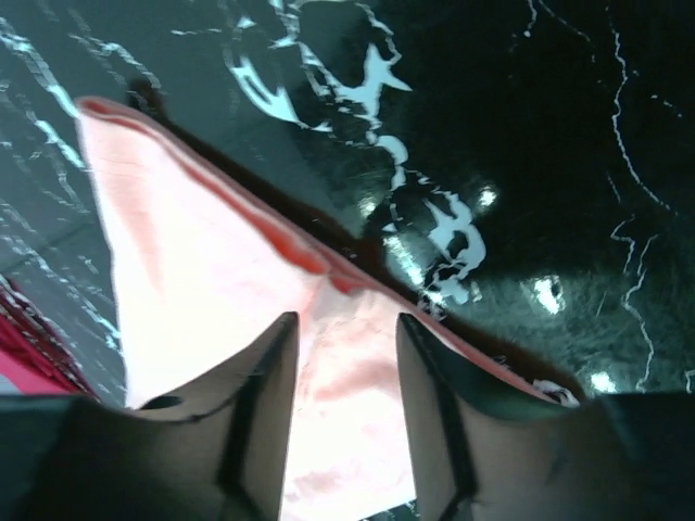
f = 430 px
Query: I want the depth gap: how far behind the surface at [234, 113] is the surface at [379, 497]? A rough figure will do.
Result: 113mm
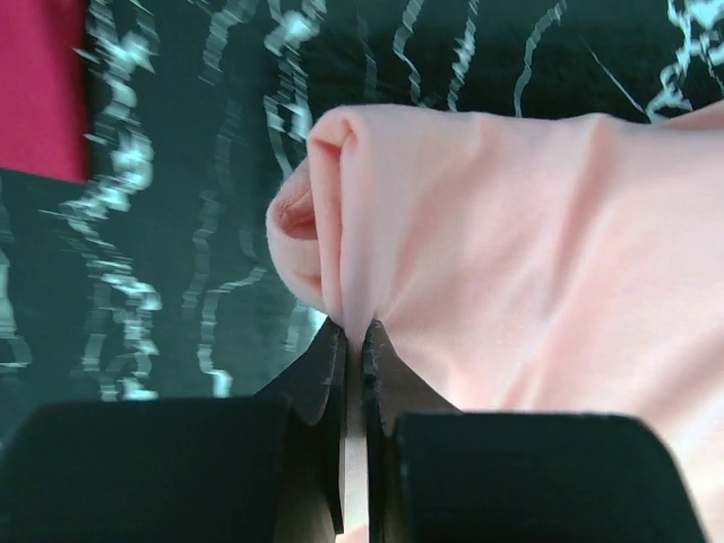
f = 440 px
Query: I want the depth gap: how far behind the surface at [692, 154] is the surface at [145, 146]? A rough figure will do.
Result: 53mm
